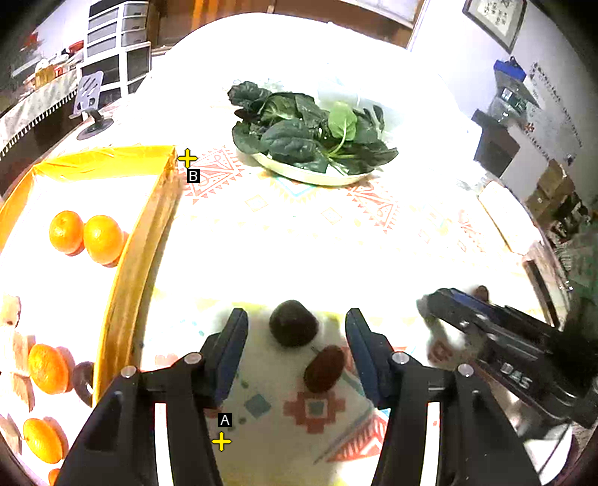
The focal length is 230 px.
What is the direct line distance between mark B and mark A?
~0.27 m.

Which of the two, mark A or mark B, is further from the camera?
Mark B.

